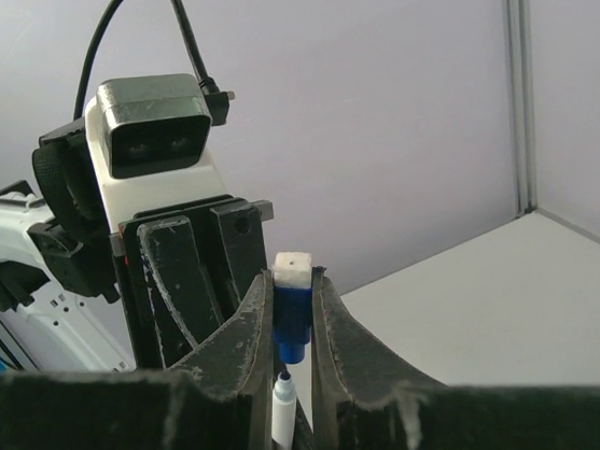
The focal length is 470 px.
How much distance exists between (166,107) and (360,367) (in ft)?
0.474

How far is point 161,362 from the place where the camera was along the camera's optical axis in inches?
8.62

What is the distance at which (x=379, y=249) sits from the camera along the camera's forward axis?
0.940 m

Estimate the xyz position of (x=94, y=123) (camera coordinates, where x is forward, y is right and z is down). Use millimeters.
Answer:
(204, -90, -45)

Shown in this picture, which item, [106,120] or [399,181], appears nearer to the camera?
[106,120]

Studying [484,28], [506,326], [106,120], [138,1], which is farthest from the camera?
[484,28]

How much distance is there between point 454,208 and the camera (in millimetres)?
950

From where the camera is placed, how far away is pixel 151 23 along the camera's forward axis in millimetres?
664

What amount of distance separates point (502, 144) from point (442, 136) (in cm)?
14.2

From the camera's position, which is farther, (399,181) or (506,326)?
(399,181)

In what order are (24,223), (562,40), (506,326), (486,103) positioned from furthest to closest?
1. (486,103)
2. (562,40)
3. (506,326)
4. (24,223)

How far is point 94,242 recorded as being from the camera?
0.308 metres

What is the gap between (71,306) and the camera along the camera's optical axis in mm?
524

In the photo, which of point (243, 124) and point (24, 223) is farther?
point (243, 124)

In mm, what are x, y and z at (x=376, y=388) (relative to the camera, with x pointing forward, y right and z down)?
(67, 11, 24)

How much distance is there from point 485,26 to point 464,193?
1.024ft

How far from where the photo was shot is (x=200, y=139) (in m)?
0.206

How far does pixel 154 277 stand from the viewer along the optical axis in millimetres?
194

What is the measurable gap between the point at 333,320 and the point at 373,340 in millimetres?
13

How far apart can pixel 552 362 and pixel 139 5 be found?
75.4cm

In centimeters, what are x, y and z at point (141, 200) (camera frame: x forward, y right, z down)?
(21.4, -7.3, -1.1)

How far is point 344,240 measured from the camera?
2.982 ft

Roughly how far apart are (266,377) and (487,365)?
663mm
